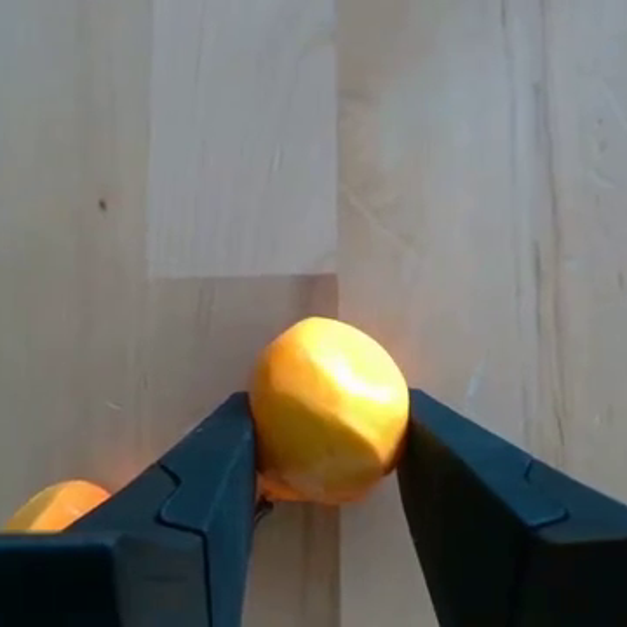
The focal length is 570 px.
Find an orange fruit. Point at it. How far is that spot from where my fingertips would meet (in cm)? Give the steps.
Where the fingertips would meet: pixel (333, 409), depth ≈ 10.9 cm
Orange fruit: pixel (328, 406), depth ≈ 8.8 cm
Forward = object depth - fingertip depth = 8.8 - 10.9 = -2.1 cm
Right of the fingertips ≈ -0.3 cm
Down from the fingertips ≈ -0.4 cm
Distance = sqrt(forward^2 + right^2 + down^2) = sqrt((-2.1)^2 + (-0.3)^2 + (-0.4)^2) = 2.2 cm
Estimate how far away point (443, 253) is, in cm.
11.4
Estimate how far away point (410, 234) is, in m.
0.115
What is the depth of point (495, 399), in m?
0.109
